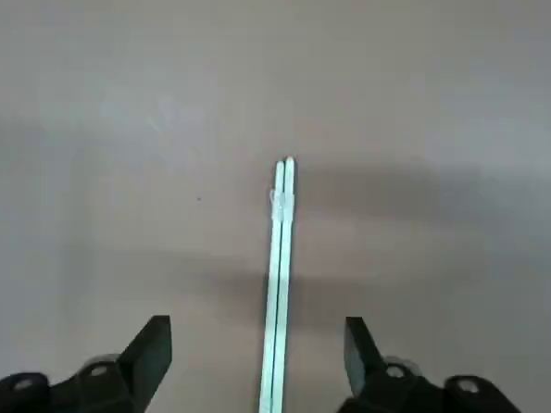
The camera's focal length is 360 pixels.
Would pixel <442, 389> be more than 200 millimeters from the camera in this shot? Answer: No
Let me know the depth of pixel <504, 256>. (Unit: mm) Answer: 233 millimeters
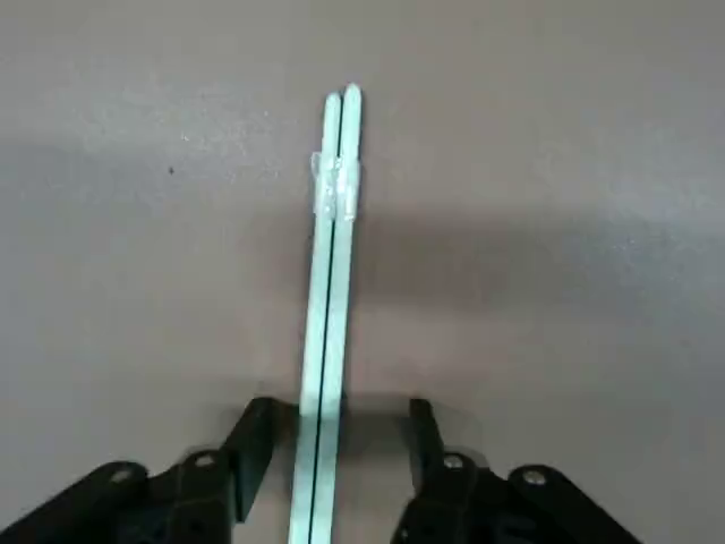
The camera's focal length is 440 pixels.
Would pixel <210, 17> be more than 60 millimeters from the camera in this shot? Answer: Yes
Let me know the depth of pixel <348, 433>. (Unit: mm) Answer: 155 millimeters
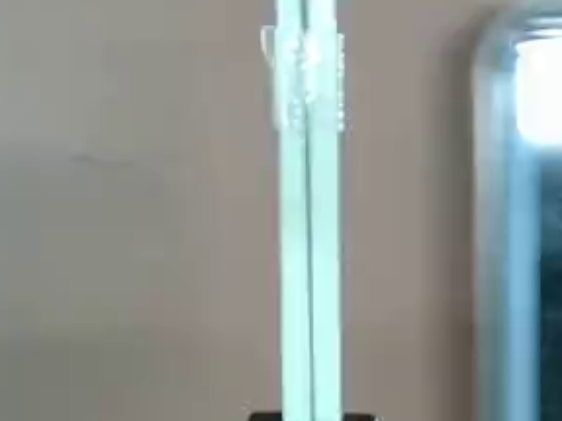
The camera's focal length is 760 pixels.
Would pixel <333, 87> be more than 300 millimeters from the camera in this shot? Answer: No
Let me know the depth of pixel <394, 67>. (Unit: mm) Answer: 268 millimeters
